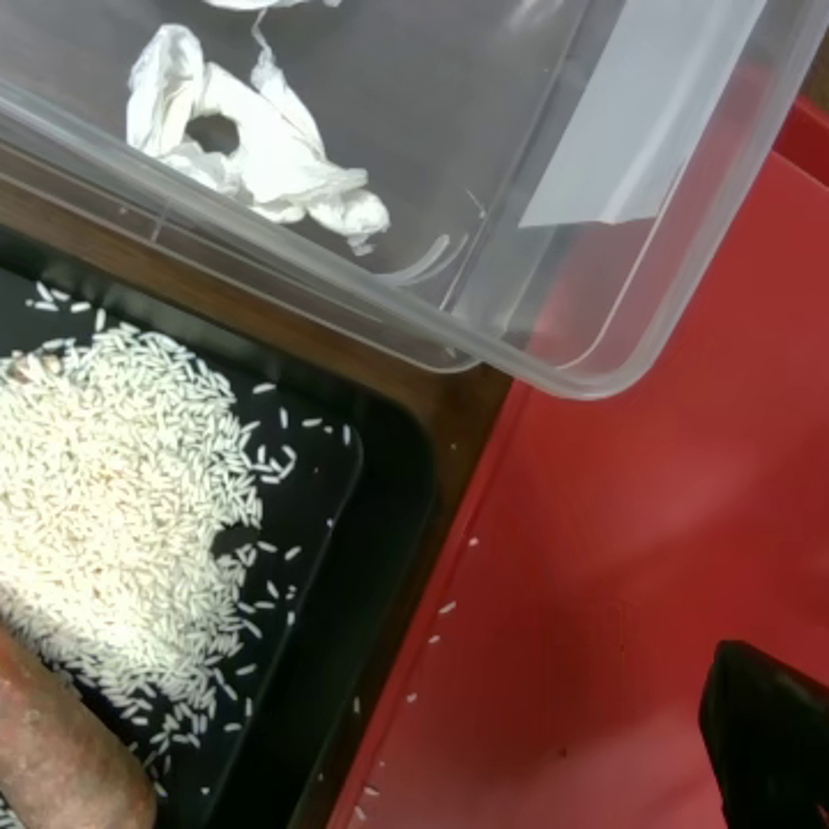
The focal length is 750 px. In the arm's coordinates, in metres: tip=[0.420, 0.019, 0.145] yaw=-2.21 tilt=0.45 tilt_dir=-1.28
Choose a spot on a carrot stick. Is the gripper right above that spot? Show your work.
Carrot stick: pixel (47, 735)
Spot straight below the gripper: (212, 476)
Offset right in the image ≈ -0.050 m
Offset up in the image ≈ -0.068 m
Image right, in the arm's axes = (cos(yaw), sin(yaw)) = (cos(-2.21), sin(-2.21)) = (-0.597, -0.803)
Image up, in the arm's axes = (-sin(yaw), cos(yaw)) = (0.803, -0.597)
Move = offset right * image right + offset up * image up = -0.050 * (-0.597, -0.803) + (-0.068) * (0.803, -0.597) = (-0.025, 0.081) m
Goal = tip + move = (0.420, 0.019) + (-0.025, 0.081) = (0.395, 0.100) m
Distance to move = sqrt((-0.025)^2 + 0.081^2) = 0.085 m
Lined up (within 0.02 m)? 0.085 >= 0.02, so no
